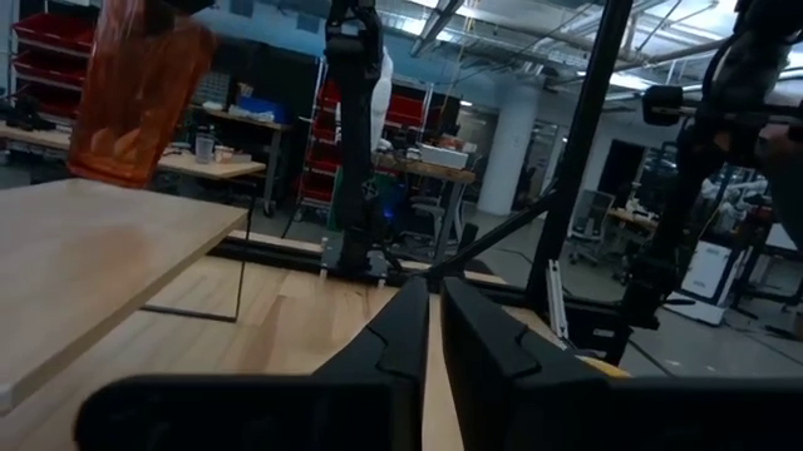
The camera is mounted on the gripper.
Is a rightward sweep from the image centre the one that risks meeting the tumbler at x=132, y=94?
no
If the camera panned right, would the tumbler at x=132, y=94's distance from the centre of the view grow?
yes
